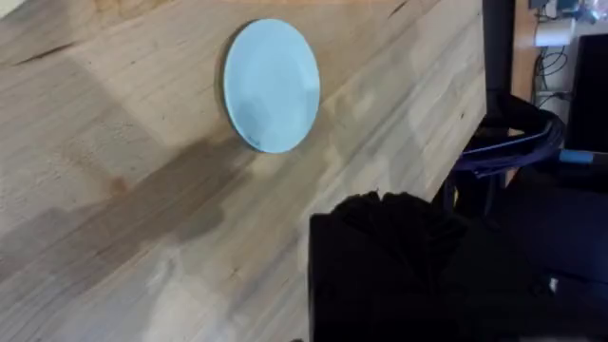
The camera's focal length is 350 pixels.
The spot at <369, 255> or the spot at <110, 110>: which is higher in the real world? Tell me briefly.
The spot at <369, 255> is higher.
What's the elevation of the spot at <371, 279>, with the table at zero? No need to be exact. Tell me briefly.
It's 186 mm up.
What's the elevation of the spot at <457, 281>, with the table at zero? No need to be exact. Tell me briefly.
Its height is 206 mm.
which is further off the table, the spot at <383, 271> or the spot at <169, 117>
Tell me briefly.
The spot at <383, 271> is higher.
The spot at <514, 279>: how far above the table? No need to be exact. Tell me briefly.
It's 218 mm up.
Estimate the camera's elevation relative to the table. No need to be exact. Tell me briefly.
It's 235 mm up.
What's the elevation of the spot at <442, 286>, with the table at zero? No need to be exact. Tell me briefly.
Its height is 203 mm.
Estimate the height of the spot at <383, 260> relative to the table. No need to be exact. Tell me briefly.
It's 185 mm up.
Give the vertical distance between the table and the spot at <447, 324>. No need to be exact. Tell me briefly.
Its height is 212 mm.
